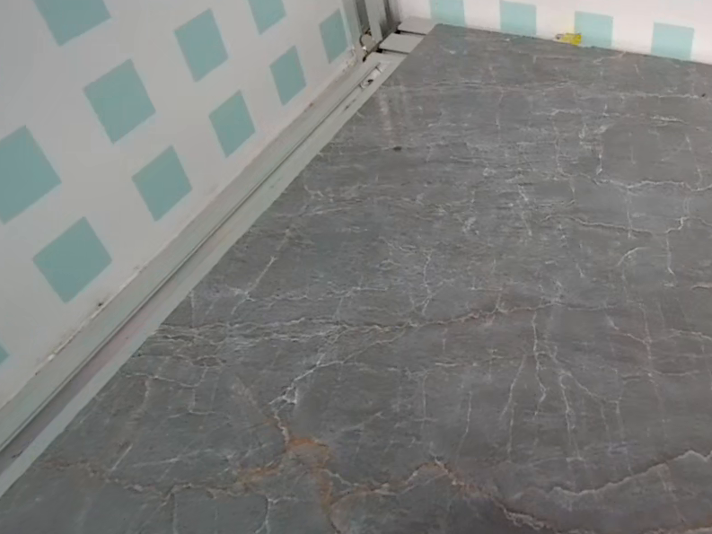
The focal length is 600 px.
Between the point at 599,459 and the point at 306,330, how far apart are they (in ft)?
0.428

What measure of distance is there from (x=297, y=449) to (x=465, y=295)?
8.6 centimetres

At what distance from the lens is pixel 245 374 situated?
0.865 ft

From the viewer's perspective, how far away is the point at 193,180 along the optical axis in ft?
1.302

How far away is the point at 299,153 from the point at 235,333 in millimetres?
118

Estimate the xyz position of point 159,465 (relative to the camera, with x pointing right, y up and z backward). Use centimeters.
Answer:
(-6.3, -6.4, -24.6)

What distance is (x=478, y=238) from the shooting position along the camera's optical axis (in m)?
0.285

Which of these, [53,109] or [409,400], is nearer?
[409,400]

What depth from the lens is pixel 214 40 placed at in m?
0.385

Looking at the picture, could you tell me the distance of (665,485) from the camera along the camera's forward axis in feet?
0.606

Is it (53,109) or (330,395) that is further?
(53,109)

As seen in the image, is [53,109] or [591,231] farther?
[53,109]

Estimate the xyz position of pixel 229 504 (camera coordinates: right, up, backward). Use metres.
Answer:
(-0.038, -0.074, -0.227)

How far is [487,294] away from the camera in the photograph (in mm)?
260

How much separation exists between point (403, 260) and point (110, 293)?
0.164m

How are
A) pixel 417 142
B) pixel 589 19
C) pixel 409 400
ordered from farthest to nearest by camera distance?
pixel 589 19
pixel 417 142
pixel 409 400

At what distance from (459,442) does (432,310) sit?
6.1cm

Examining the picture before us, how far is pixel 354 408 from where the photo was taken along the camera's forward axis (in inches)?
9.45

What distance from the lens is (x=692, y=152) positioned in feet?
0.956

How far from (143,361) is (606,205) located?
0.211 metres

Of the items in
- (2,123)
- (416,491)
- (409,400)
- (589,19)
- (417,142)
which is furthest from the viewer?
(589,19)

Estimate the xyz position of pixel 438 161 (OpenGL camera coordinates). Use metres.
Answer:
(0.045, 0.054, -0.332)

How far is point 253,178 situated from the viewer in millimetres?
389
